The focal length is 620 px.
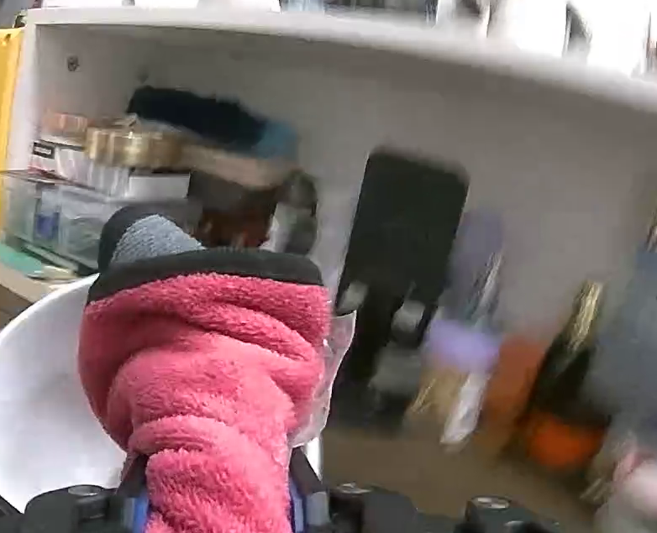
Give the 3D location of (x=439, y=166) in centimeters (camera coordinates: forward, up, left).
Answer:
(37.1, 6.0, -6.8)

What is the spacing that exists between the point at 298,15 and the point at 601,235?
271 millimetres

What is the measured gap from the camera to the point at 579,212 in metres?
0.457

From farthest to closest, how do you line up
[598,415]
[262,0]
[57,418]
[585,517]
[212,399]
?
1. [262,0]
2. [598,415]
3. [585,517]
4. [57,418]
5. [212,399]

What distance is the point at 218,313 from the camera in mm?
122

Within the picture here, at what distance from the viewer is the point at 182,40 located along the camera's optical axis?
1.808ft

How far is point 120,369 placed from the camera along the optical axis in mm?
128

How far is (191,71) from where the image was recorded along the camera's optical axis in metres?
0.627

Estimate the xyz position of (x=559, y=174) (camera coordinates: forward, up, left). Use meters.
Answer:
(0.463, 0.073, -0.181)

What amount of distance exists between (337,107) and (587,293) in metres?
0.270

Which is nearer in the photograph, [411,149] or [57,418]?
[57,418]

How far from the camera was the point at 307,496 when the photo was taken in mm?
105

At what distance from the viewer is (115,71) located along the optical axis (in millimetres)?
599

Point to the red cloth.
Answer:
(212, 441)

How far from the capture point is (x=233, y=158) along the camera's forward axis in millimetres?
527

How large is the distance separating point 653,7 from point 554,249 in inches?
109.01

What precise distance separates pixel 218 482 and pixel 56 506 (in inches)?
1.05

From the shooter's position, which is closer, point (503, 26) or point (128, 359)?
point (128, 359)
